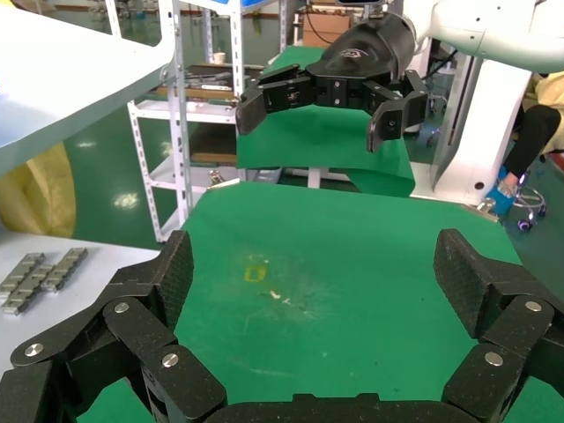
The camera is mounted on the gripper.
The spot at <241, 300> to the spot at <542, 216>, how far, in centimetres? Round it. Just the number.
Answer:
228
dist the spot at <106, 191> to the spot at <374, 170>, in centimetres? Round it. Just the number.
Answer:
151
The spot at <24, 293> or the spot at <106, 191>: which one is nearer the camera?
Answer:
spot at <24, 293>
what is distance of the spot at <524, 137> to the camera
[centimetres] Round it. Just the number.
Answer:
170
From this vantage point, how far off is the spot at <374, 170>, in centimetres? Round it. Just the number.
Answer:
128
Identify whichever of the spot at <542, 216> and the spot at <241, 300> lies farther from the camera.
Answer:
spot at <542, 216>
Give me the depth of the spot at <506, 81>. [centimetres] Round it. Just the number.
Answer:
152
